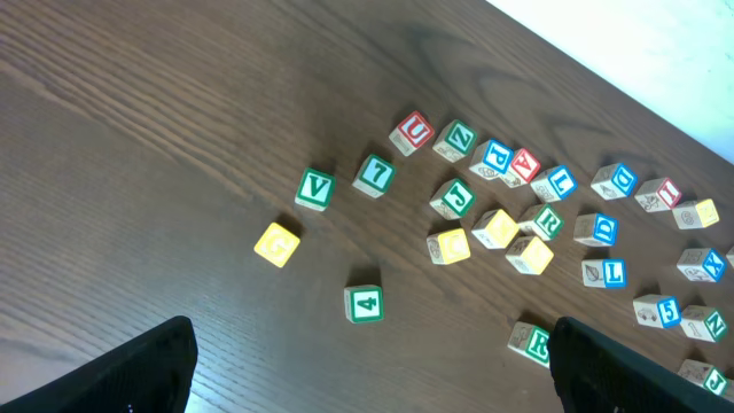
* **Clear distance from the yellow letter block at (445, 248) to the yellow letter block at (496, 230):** 2.4 cm
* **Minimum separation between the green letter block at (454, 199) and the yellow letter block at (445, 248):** 1.1 cm
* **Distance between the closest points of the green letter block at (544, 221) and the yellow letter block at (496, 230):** 2.2 cm
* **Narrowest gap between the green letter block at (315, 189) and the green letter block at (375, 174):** 2.0 cm
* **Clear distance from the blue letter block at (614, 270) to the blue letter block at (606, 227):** 1.5 cm
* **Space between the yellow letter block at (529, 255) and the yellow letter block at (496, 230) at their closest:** 1.6 cm
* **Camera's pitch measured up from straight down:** 16 deg
